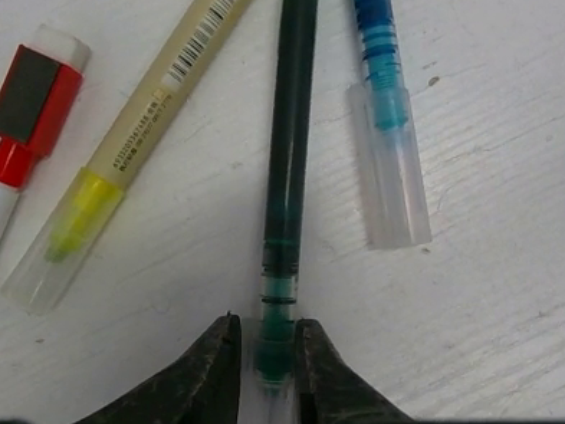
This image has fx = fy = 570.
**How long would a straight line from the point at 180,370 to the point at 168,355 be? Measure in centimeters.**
5

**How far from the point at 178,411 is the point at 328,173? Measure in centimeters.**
9

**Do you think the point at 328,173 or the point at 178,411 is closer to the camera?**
point at 178,411

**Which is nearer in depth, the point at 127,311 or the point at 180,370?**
point at 180,370

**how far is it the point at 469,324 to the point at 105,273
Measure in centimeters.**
10

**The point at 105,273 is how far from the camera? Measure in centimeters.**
15

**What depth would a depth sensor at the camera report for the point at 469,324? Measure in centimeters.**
15

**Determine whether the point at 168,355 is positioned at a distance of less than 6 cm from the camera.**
no

